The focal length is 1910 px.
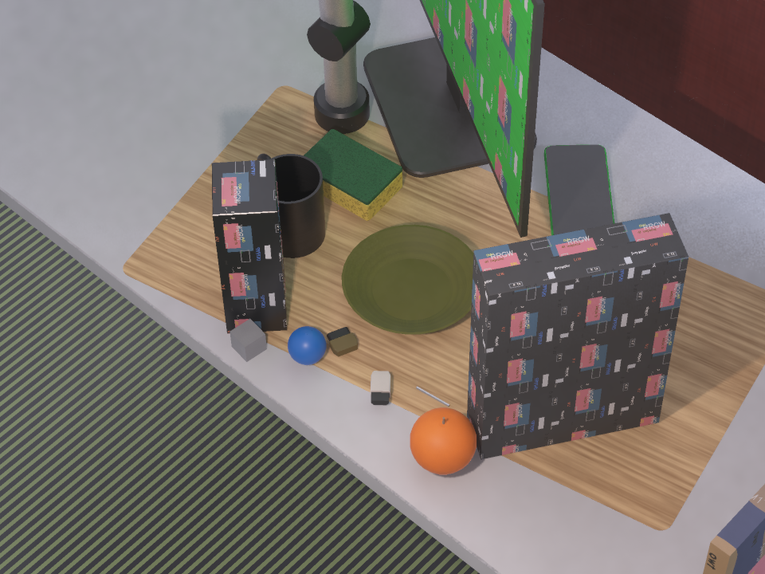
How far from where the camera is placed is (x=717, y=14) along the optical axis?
7.694ft

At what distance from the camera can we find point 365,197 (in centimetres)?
221.7

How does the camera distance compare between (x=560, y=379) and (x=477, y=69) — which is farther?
(x=477, y=69)

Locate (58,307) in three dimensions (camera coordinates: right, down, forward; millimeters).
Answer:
(-500, 31, 2944)

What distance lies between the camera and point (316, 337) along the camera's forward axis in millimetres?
2087

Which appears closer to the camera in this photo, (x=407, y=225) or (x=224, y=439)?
(x=407, y=225)

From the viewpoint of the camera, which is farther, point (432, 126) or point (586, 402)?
point (432, 126)

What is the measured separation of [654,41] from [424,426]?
0.729 metres

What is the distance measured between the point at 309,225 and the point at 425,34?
0.389m

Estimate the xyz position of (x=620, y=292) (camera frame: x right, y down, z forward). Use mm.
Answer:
(232, 6, 1856)

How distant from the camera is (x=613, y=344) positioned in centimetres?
192.2

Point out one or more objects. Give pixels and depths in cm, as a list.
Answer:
- mug [300,203]: 213.6 cm
- monitor [466,93]: 222.8 cm

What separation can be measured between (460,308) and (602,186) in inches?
10.07

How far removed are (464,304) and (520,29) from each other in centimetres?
35.4

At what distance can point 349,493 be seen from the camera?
272.8 centimetres

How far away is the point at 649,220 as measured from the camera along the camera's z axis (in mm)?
1865

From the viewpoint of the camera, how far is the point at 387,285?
2175mm

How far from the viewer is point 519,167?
6.753 feet
